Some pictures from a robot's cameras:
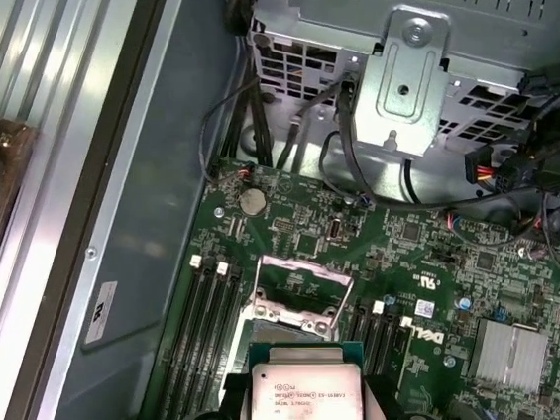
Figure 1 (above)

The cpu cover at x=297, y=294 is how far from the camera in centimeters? 29.5
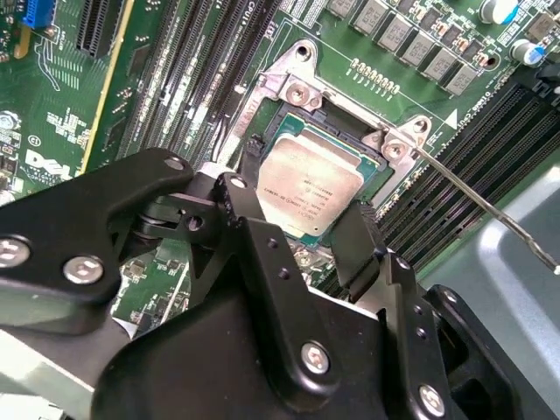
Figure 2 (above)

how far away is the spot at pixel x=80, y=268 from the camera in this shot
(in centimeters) 6.2
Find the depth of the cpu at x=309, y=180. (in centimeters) 14.8
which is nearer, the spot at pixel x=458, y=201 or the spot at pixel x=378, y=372 spot at pixel x=378, y=372
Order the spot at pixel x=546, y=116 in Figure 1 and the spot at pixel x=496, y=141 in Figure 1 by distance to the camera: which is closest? spot at pixel x=546, y=116 in Figure 1
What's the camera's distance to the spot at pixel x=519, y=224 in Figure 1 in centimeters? 29.2
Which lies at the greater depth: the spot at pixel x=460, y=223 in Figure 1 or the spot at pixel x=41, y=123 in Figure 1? spot at pixel x=41, y=123 in Figure 1
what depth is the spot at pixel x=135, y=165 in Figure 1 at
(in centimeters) 16.6
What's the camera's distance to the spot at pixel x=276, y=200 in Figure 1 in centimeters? 30.6
